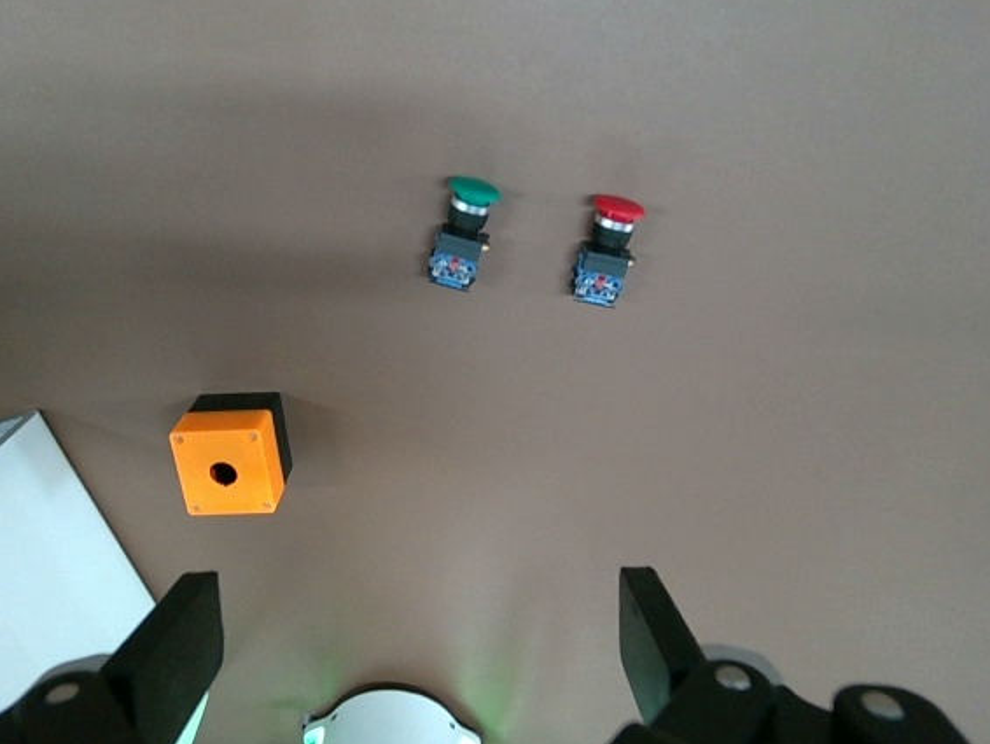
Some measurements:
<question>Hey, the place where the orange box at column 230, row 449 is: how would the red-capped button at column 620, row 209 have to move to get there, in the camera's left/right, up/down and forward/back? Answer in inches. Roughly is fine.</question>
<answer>left by 12 inches; down by 7 inches; forward by 1 inch</answer>
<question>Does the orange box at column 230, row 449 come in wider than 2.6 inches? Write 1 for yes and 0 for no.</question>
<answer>1</answer>
